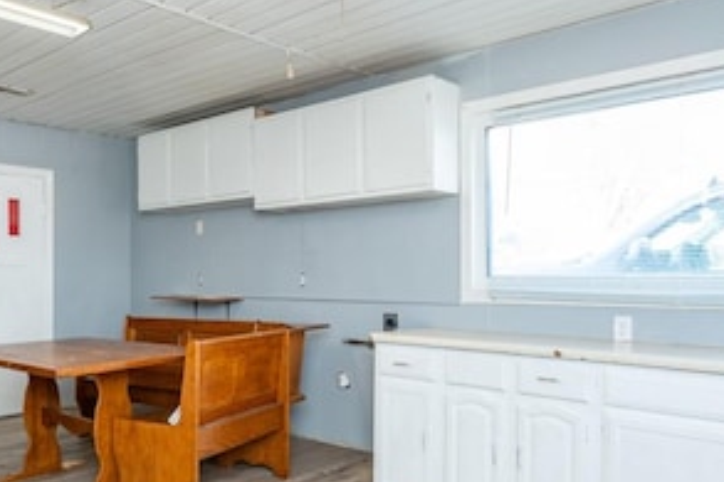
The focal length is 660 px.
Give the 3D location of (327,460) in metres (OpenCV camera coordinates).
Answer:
(-0.25, 1.47, 4.28)

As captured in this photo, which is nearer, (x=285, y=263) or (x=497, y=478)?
(x=497, y=478)

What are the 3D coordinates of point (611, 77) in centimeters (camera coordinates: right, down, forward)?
(128, -84, 369)

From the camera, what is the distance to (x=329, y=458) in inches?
171

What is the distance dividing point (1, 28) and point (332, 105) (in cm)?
203

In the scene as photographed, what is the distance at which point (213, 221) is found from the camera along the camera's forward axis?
5.59 meters

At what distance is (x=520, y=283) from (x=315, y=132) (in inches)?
66.3

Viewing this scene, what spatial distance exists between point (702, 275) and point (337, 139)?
2237 millimetres

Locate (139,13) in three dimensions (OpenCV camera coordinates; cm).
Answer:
(-117, -118, 337)

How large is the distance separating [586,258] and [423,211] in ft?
3.45

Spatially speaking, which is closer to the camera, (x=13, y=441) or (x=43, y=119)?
(x=13, y=441)

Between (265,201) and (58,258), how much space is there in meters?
2.27

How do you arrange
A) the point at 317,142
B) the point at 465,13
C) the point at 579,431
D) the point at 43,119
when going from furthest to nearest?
the point at 43,119 > the point at 317,142 > the point at 465,13 > the point at 579,431

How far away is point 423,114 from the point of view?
4.00 metres

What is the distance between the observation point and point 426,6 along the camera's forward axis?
136 inches

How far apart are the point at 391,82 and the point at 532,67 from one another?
3.26 feet

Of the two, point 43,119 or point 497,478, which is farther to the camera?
point 43,119

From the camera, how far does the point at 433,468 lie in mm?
3456

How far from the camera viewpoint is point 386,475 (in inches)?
143

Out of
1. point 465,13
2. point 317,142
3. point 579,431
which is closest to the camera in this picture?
point 579,431

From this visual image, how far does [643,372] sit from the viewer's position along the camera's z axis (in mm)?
2908

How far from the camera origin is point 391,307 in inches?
176

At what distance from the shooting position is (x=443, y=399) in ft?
11.4
